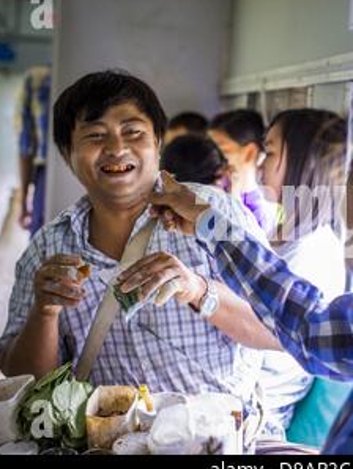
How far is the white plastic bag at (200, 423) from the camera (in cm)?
110.1
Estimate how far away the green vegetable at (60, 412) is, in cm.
119.0
